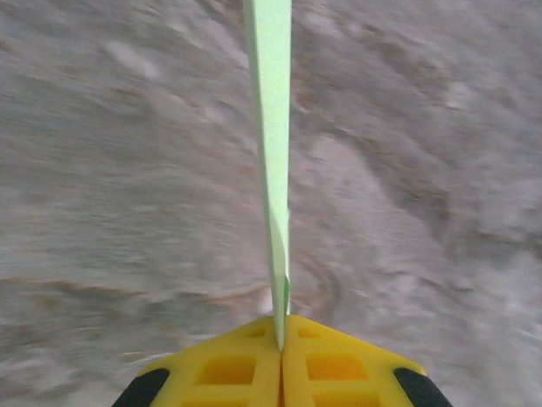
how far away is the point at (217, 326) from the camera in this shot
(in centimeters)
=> 21.8 cm
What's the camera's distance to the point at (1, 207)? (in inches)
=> 6.8 in
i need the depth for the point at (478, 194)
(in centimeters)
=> 35.7 cm
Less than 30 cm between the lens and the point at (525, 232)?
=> no
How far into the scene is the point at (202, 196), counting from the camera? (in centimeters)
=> 22.1 cm
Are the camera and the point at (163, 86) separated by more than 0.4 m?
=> no
